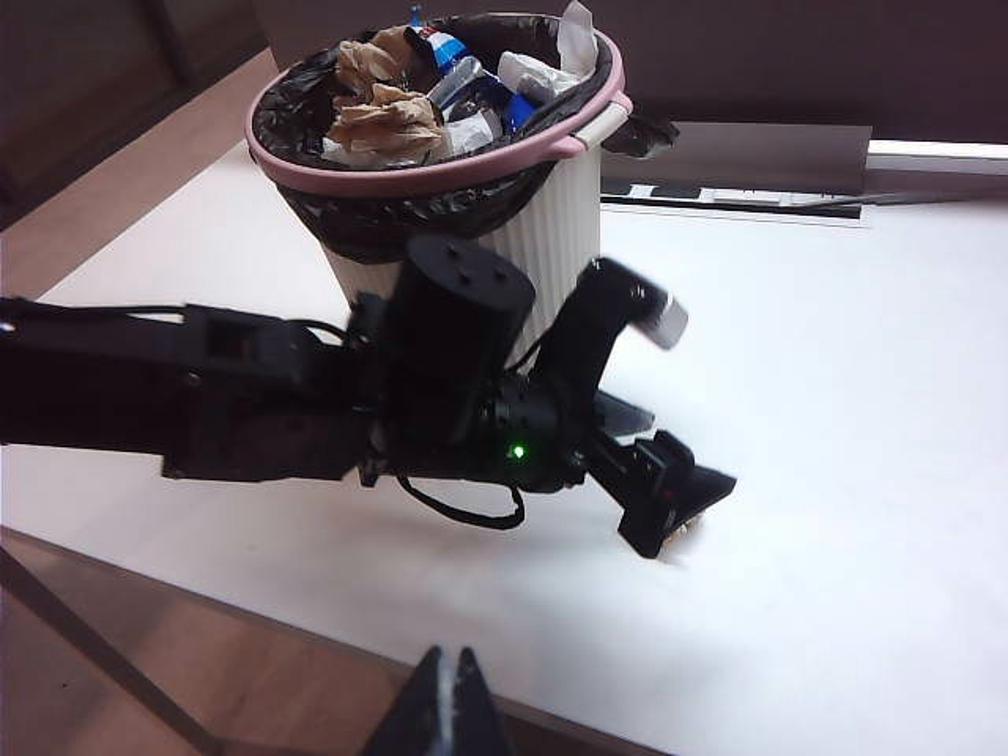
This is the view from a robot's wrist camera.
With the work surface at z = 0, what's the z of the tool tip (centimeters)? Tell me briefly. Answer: The drop is 34.3cm.
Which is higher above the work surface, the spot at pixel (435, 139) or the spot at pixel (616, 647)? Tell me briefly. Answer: It's the spot at pixel (435, 139).
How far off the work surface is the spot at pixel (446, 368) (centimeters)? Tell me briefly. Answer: It's 23.9cm up.
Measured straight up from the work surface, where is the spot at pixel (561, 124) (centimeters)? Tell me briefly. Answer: Its height is 25.9cm.
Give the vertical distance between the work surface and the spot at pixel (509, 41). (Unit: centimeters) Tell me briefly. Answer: Its height is 25.1cm.
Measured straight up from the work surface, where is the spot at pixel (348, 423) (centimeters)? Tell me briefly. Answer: It's 22.2cm up.
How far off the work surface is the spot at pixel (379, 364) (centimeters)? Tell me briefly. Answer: Its height is 24.1cm.
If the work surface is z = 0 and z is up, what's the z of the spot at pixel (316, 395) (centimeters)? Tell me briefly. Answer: It's 23.3cm up.
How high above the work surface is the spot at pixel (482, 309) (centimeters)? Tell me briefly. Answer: Its height is 26.4cm.
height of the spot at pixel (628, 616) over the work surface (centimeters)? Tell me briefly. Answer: Its height is 0.0cm.
